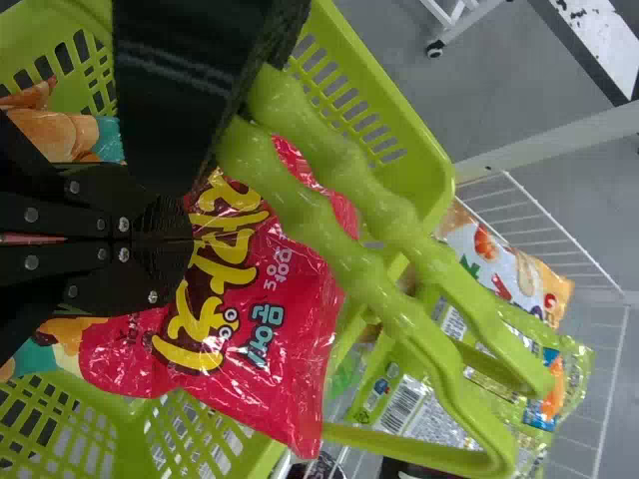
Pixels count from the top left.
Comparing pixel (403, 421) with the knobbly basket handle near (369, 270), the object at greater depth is pixel (403, 421).
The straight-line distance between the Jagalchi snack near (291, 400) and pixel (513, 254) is 312 millimetres.
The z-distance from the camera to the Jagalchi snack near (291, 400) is 194 millimetres.
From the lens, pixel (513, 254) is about 411 millimetres away.
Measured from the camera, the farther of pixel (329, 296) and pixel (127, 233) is pixel (329, 296).
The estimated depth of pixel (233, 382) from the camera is 190 millimetres.
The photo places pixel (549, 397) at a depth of 346 millimetres.
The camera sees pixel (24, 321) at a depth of 94 millimetres.
